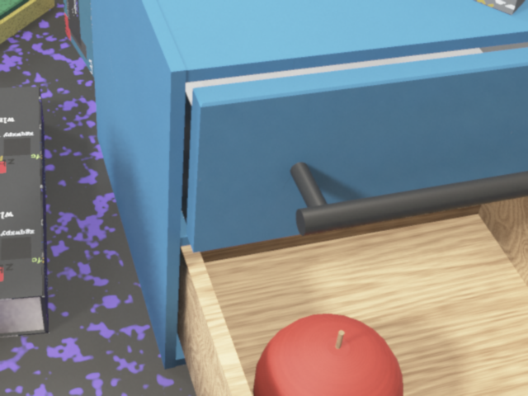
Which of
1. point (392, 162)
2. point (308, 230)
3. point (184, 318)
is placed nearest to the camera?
point (308, 230)

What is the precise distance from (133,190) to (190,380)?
0.343 ft

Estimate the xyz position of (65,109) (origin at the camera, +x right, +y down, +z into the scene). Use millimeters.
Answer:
(-136, -61, 613)

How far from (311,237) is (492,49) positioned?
0.15 meters

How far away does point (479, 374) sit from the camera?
47.2 cm

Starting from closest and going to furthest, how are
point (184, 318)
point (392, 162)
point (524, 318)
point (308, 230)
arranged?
point (308, 230), point (392, 162), point (184, 318), point (524, 318)

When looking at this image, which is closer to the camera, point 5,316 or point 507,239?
point 5,316

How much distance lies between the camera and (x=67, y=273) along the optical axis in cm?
50.8

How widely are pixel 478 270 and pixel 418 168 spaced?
148 mm

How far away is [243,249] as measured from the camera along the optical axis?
20.22 inches

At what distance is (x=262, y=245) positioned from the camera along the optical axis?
1.694ft

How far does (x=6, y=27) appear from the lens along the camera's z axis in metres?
0.66

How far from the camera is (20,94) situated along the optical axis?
57.1cm

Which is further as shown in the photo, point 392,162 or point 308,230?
point 392,162

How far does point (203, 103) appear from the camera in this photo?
337 millimetres

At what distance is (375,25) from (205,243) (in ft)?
0.39

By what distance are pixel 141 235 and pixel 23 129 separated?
0.13m

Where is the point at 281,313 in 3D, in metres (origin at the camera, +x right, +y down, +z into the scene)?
(0.010, 0.063, 0.489)

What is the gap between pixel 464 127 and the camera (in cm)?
39.2

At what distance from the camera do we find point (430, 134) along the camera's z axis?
1.272ft

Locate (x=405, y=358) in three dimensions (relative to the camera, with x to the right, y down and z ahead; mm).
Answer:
(75, 85, 475)

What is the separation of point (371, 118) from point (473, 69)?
47mm

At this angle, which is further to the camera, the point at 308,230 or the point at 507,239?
the point at 507,239
